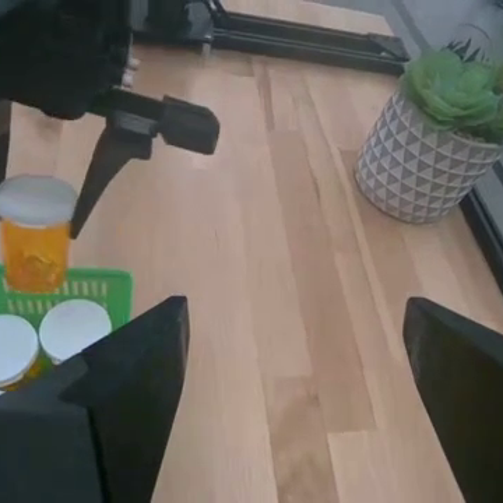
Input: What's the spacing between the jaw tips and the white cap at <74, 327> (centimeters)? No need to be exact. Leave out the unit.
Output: 23
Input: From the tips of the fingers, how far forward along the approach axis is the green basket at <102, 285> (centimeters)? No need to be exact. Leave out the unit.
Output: 22
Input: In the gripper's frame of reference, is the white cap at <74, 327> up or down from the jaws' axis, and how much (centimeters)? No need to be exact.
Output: down 10
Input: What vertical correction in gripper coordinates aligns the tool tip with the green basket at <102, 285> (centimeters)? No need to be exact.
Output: down 9
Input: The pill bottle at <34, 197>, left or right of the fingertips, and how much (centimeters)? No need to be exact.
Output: left 14
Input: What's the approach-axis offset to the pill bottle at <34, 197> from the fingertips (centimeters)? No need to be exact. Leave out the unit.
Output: 16
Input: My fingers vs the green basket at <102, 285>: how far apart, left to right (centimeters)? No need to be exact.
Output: left 13
